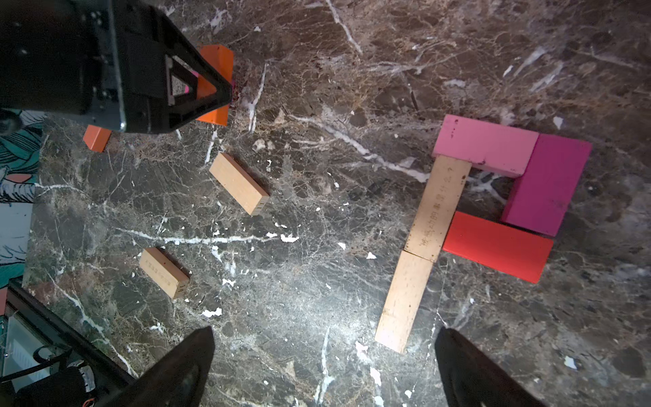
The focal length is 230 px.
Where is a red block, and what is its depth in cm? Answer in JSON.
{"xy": [496, 246], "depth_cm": 16.1}
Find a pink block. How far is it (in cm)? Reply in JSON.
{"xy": [484, 144], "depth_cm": 16.6}
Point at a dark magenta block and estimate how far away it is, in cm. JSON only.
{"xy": [547, 183], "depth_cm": 15.2}
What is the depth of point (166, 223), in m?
0.30
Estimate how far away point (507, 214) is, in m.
0.16
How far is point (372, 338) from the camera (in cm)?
20.7
